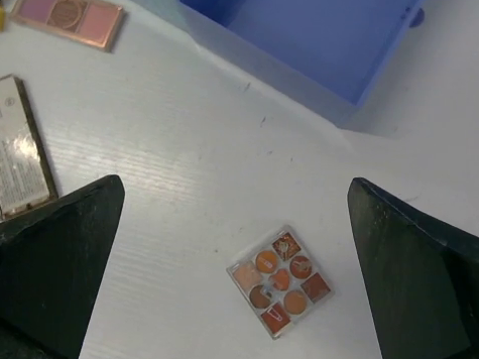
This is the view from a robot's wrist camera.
If you cut the photo in half but wanted to keep the pink palette at (86, 19), which half would you throw away, left or right?
Answer:
right
Would 'it's to the right of the small palette at (278, 278)' be a correct hint for locating the pink palette at (86, 19) in this photo?
Answer:
no
